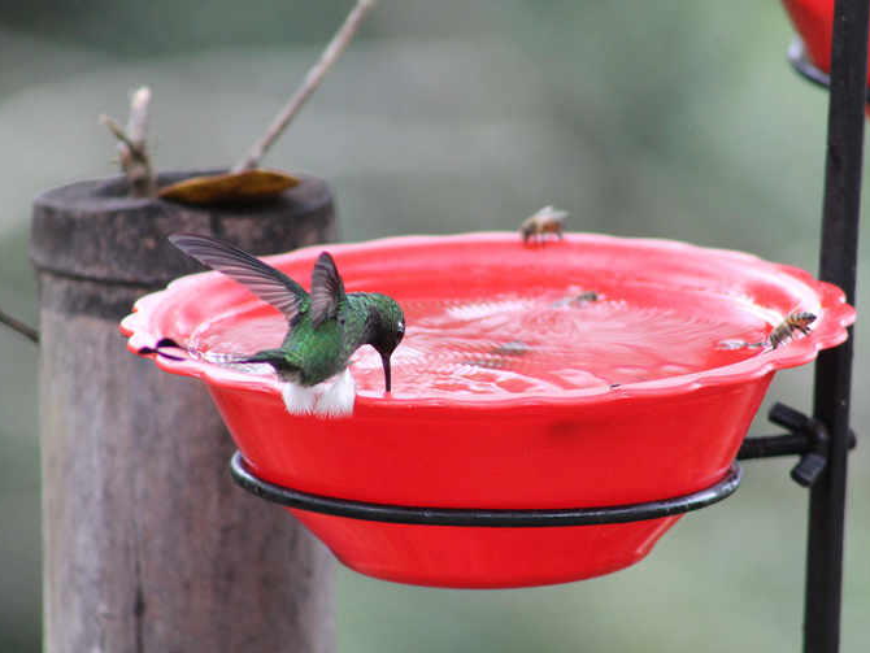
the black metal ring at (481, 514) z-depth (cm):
42.1
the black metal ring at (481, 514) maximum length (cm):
12.0
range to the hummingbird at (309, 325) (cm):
44.3
